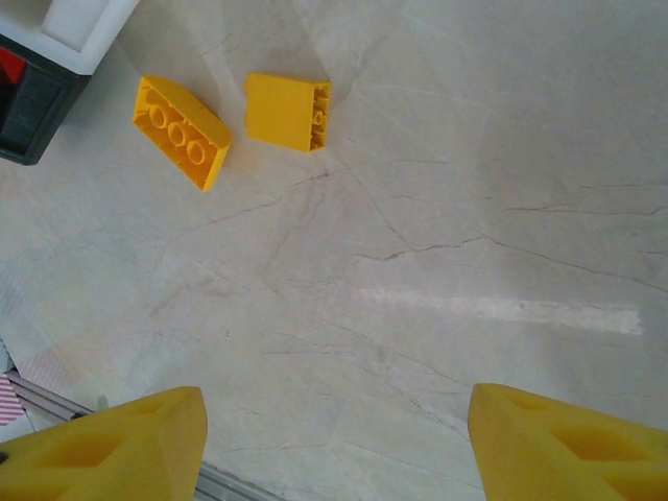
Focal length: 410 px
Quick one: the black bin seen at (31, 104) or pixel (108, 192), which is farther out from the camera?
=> Looks like pixel (108, 192).
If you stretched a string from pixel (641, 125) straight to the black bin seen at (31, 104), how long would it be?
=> Just about 0.322 m.
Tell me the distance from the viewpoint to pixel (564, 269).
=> It's about 0.169 m away.
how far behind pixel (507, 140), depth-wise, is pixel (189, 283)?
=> It's 0.147 m farther away.
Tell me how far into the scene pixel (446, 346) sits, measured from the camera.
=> About 0.212 m.
